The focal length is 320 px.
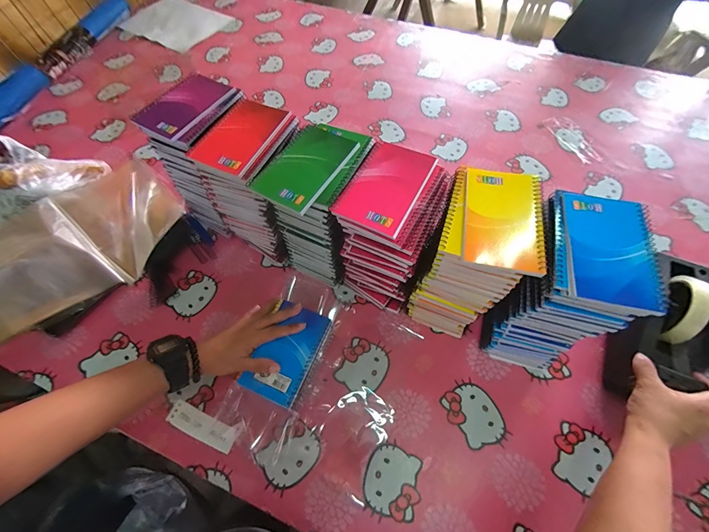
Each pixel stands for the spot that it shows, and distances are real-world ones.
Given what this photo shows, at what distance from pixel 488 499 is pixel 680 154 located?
2.670ft

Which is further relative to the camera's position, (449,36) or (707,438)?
(449,36)

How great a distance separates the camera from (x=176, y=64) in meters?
0.909

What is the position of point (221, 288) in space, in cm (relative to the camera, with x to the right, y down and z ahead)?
(-23.4, 3.9, 56.0)

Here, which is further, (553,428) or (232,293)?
(232,293)

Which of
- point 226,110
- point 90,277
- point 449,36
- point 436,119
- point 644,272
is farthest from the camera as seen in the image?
point 449,36

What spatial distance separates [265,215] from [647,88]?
1009mm

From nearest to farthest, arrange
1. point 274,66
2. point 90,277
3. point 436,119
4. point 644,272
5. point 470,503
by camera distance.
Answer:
point 644,272, point 470,503, point 90,277, point 436,119, point 274,66

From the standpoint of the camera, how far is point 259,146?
16.38 inches

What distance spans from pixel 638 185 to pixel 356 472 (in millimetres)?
761

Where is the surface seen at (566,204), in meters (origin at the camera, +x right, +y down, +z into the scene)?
(0.238, -0.069, 0.358)

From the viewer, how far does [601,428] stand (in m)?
0.445

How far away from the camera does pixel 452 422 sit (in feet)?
1.488

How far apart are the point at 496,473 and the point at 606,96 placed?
90.7cm

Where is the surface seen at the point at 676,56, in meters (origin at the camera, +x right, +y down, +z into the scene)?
(1.796, -1.165, 1.772)

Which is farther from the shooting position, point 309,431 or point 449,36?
point 449,36

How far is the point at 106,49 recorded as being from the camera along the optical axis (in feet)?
3.113

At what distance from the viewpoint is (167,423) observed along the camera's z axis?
0.461m

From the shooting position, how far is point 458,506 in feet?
1.338

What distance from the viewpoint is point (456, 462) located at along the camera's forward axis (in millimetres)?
430

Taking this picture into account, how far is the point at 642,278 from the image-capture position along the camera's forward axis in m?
0.311

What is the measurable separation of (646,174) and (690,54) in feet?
6.142

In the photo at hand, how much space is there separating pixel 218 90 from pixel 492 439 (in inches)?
24.80
